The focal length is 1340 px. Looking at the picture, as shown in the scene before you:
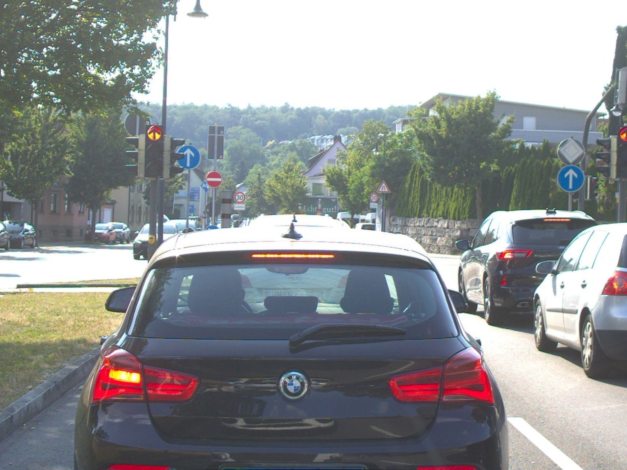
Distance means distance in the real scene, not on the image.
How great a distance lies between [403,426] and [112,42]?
38.3 ft

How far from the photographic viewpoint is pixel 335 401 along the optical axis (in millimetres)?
4878

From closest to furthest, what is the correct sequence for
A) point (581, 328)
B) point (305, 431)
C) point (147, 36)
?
point (305, 431)
point (581, 328)
point (147, 36)

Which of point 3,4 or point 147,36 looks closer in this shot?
point 3,4

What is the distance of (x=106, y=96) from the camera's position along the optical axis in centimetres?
1698

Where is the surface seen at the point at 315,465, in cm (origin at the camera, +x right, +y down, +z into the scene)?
(1, 82, 478)

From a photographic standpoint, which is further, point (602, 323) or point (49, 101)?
point (49, 101)

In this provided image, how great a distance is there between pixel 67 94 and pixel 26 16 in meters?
2.52

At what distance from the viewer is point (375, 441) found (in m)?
4.87

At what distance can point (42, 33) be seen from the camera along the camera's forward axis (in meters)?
16.6

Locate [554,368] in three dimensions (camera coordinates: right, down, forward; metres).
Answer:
(2.44, 1.35, 13.66)

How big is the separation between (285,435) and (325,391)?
0.75 feet

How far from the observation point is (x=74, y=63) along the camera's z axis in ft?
52.3

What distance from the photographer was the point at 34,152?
75791 millimetres

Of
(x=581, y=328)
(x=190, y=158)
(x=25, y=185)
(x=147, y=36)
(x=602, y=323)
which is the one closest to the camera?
(x=602, y=323)

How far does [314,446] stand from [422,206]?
74.9 meters

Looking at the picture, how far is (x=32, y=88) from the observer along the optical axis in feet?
51.9

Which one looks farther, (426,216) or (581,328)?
(426,216)

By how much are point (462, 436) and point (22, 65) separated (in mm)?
11804

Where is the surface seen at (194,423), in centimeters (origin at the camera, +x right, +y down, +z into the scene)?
(-43, 68, 484)

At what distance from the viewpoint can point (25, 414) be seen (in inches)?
370

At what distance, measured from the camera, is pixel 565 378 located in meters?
12.7

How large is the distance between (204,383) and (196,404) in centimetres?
8
